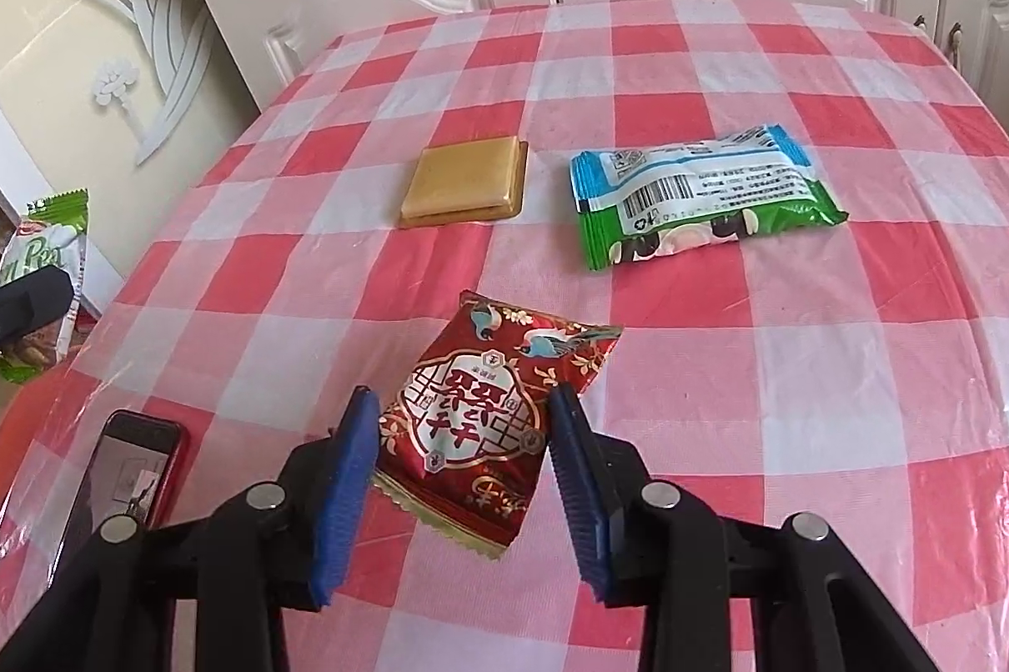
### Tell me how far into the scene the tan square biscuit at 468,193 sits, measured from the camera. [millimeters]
248mm, roughly.

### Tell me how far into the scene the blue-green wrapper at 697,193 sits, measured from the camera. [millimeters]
194mm, roughly.

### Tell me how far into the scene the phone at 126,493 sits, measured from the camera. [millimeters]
180mm, roughly.

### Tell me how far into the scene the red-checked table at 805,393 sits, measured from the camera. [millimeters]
143mm, roughly.

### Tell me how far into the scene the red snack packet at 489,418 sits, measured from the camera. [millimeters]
120mm, roughly.

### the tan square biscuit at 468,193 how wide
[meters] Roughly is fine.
I'd put it at 0.06m.

